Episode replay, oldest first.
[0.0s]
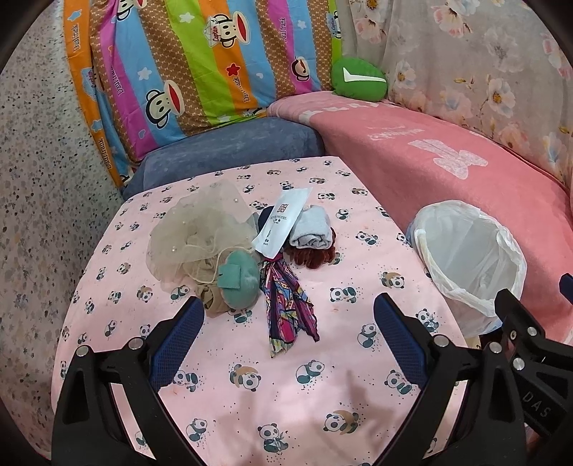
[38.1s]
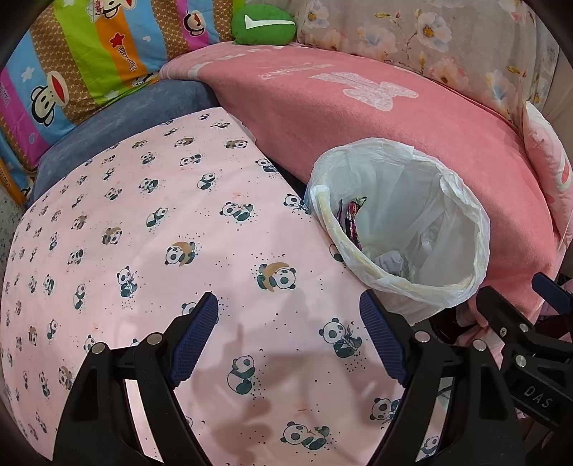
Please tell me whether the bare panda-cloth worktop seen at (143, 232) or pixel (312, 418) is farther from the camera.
The more distant is the bare panda-cloth worktop seen at (143, 232).
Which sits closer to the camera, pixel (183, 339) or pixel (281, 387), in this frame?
It's pixel (183, 339).
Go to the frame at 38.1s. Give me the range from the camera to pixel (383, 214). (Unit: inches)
The depth is 15.8 inches.
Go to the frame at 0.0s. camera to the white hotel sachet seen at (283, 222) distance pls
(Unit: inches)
Roughly 11.6 inches.
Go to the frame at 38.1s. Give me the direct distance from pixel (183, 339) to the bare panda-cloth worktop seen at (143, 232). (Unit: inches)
Best guess: 7.8 inches.
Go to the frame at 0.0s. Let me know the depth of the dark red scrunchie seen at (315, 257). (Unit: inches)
Maybe 12.1 inches.
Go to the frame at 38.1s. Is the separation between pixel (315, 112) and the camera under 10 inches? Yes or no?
no
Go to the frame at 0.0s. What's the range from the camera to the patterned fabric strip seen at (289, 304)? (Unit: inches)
Roughly 10.2 inches.
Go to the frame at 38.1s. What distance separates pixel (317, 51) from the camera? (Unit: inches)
The depth is 27.7 inches.
